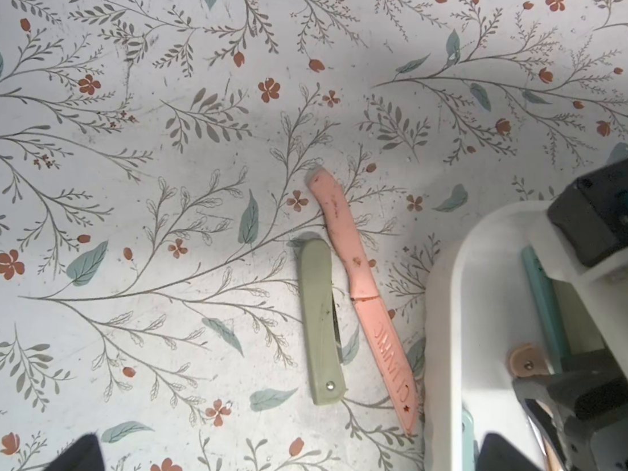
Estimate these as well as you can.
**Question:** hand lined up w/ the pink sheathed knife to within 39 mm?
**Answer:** No.

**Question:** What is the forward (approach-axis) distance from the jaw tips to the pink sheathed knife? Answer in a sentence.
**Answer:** Measured along the approach axis, the fingertips are short of the pink sheathed knife by 149 mm.

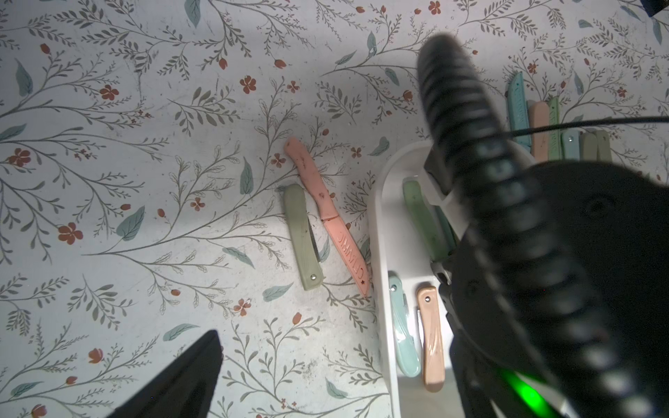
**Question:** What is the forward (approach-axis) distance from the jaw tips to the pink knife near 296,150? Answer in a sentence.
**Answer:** Measured along the approach axis, the fingertips are short of the pink knife near 296,150 by 173 mm.

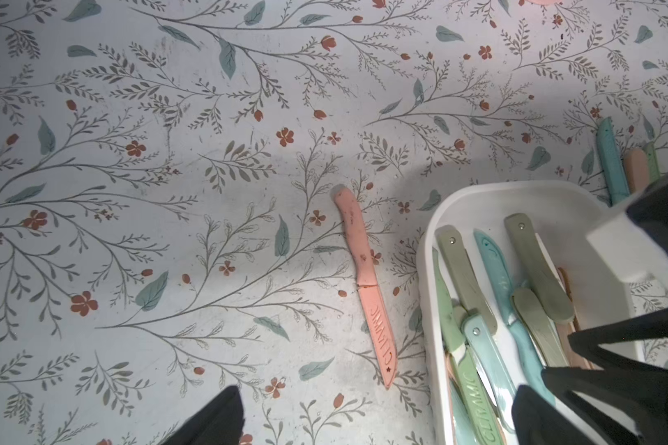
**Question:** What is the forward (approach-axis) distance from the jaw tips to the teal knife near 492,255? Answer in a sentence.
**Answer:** Measured along the approach axis, the fingertips are short of the teal knife near 492,255 by 168 mm.

